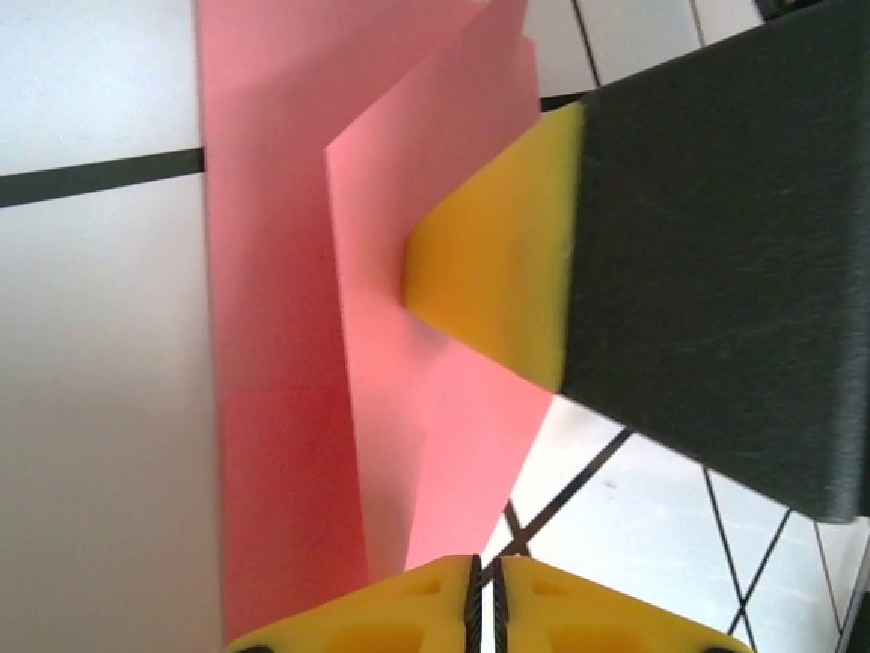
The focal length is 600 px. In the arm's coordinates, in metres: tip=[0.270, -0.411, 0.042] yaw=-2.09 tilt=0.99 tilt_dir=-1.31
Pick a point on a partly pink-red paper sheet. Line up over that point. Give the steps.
Partly pink-red paper sheet: at (353, 406)
Going straight down, the gripper lands at: (368, 560)
Gap right in the image ≈ -0.009 m
Gap up in the image ≈ 0.030 m
Image right, in the arm's axes = (cos(yaw), sin(yaw)) = (cos(-2.09), sin(-2.09)) = (-0.496, -0.868)
Image up, in the arm's axes = (-sin(yaw), cos(yaw)) = (0.868, -0.496)
Move = gap right × image right + gap up × image up = -0.009 × (-0.496, -0.868) + 0.030 × (0.868, -0.496) = (0.031, -0.007) m
Target = tip + move = (0.270, -0.411) + (0.031, -0.007) = (0.301, -0.418) m
Length of the move = √(0.031² + (-0.007)²) = 0.032 m
Lined up to begin with (within 0.02 m)? 0.032 ≥ 0.02, so no
